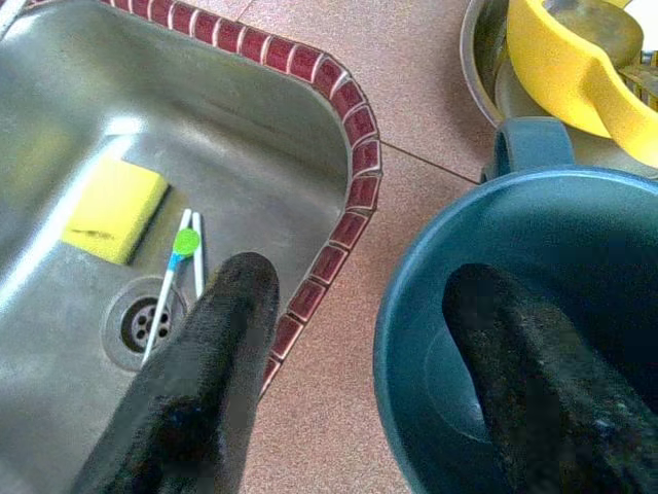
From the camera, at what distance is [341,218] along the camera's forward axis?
20.3cm

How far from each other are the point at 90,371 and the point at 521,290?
39.4 cm

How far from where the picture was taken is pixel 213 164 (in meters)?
0.399

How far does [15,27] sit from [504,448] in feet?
1.302

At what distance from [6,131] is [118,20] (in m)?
0.135

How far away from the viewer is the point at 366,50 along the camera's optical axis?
224 millimetres

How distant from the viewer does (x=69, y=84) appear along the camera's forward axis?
35.0 cm

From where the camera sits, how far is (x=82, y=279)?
390mm

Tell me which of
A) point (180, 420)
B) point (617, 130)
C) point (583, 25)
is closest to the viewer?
point (180, 420)

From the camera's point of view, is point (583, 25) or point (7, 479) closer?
point (583, 25)

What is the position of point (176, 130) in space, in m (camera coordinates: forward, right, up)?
(0.404, -0.154, 0.113)

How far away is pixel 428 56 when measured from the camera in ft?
0.705

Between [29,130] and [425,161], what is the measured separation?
33.9 centimetres

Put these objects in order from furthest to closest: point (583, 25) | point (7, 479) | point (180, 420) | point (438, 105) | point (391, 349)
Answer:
point (7, 479) → point (438, 105) → point (583, 25) → point (391, 349) → point (180, 420)

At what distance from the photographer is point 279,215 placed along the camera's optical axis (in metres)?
0.372

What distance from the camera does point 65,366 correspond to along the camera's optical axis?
0.372 m

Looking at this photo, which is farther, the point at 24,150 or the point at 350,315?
the point at 24,150

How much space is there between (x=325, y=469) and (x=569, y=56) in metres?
0.173

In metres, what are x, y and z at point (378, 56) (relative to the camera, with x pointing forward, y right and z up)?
(0.222, 0.024, 0.101)

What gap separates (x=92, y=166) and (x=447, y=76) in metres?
0.351

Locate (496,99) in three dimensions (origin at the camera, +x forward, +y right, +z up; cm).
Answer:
(18.7, 7.4, 6.6)

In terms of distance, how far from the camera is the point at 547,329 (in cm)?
6.9

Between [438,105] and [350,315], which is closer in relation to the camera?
[350,315]
